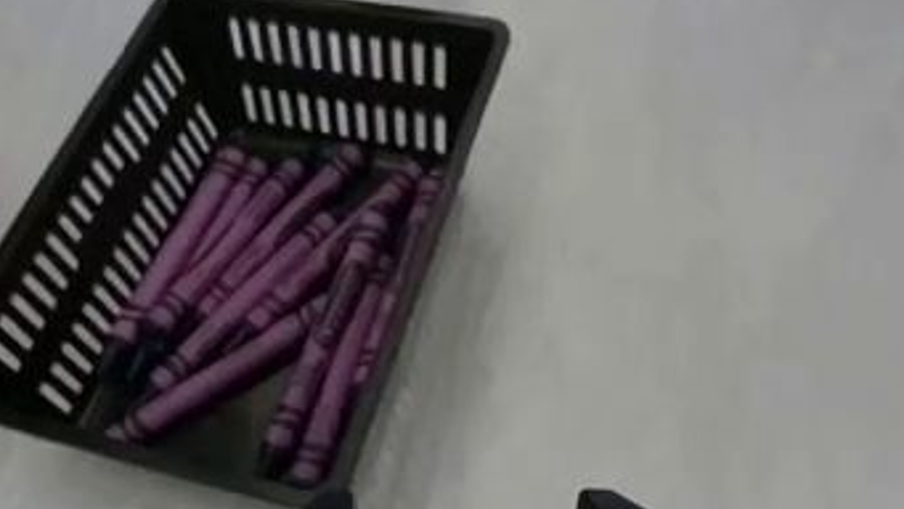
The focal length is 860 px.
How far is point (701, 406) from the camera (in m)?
0.244
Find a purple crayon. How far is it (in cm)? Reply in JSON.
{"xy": [345, 160], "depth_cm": 29.3}
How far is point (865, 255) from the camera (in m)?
0.264
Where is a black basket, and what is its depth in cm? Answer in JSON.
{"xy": [258, 70], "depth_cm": 29.0}
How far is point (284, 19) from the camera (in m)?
0.274
